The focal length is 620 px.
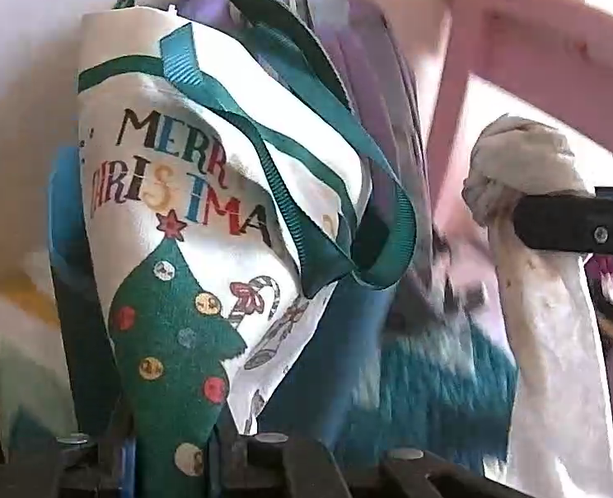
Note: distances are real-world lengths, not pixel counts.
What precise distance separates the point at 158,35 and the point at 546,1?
2.377 feet

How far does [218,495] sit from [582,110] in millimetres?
775

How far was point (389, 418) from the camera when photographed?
657 mm

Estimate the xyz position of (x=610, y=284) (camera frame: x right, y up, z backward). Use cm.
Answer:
(57.5, -6.1, -105.5)

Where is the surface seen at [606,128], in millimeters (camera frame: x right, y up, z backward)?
(387, 148, -705)

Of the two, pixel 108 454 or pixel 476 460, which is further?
pixel 476 460

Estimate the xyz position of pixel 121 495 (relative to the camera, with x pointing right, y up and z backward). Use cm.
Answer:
(-2.7, -3.8, -8.6)

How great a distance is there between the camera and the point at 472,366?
2.447ft

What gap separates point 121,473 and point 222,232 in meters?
0.061

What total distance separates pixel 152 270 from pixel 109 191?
1.9 centimetres

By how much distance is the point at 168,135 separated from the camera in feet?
0.435

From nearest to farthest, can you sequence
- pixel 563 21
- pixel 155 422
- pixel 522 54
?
pixel 155 422 → pixel 563 21 → pixel 522 54

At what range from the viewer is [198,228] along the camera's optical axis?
132mm

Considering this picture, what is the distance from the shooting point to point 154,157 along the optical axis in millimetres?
131

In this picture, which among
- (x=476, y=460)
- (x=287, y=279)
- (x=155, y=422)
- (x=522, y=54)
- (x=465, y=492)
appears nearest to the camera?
(x=465, y=492)

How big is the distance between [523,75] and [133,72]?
2.573ft

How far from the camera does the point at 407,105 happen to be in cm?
74.5

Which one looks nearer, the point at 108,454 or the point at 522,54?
the point at 108,454

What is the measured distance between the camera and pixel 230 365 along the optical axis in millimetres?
123

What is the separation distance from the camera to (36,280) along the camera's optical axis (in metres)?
0.723

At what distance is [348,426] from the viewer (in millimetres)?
637

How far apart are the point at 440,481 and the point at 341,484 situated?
16 mm

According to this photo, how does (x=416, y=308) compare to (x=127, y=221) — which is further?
(x=416, y=308)
